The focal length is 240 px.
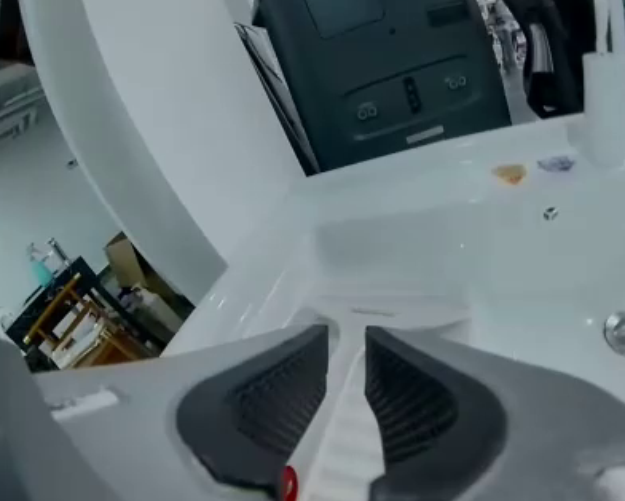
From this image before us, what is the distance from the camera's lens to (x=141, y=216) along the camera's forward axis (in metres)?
0.30

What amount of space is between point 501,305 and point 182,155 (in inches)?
13.11

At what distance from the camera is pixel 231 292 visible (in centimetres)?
25.8

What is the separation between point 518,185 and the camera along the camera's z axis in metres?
0.19

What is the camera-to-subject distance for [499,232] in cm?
18.5

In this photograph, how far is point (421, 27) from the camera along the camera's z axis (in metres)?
0.35

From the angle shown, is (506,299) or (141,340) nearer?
(506,299)

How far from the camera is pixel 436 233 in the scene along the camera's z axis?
22.6 centimetres

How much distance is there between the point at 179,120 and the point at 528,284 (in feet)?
1.23

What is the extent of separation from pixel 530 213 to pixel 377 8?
513mm

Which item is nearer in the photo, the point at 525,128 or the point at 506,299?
the point at 506,299

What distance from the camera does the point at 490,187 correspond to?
0.21 m

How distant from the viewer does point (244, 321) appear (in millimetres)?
232

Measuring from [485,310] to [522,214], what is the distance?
0.347 ft

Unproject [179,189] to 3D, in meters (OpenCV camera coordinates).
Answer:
(-0.143, -0.060, 0.238)

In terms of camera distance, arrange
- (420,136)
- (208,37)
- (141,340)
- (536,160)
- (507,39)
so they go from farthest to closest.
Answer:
1. (507,39)
2. (141,340)
3. (420,136)
4. (208,37)
5. (536,160)

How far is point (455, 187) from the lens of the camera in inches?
9.22

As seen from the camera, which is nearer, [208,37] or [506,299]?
[506,299]

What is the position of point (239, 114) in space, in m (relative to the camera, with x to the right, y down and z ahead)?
(-0.108, -0.188, 0.303)

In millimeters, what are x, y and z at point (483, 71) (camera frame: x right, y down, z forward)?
(404, -417, 382)

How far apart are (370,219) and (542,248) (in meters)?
0.18

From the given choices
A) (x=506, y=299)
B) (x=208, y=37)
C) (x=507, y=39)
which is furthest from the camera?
(x=507, y=39)

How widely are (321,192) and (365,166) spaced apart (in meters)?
0.08
